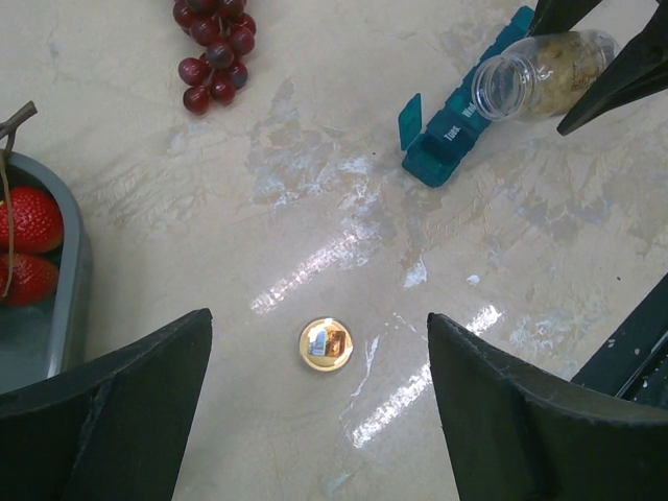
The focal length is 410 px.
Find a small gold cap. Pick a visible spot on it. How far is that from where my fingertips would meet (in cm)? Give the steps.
Where the fingertips would meet: pixel (318, 321), depth ≈ 14.8 cm
Small gold cap: pixel (326, 341), depth ≈ 28.7 cm
Ahead = object depth − fingertip depth = 28.7 − 14.8 = 13.9 cm
Right of the fingertips ≈ -0.2 cm
Down from the fingertips ≈ 3.8 cm
Total distance = √(ahead² + right² + down²) = √(13.9² + (-0.2)² + 3.8²) = 14.4 cm
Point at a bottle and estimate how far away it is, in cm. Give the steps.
Location: (541, 75)
Edge pixels: (540, 36), (552, 116)
Span in pixels = √((552 − 540)² + (116 − 36)²) = 81 px
Actual span ≈ 4.8 cm
Distance from the camera = focal length × actual span / span in pixels = 410 × 4.8 / 81 = 24.3 cm
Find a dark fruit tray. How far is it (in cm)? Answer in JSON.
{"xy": [38, 349], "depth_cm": 27.1}
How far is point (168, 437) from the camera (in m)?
0.109
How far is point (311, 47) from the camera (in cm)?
36.0
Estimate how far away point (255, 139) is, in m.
0.332
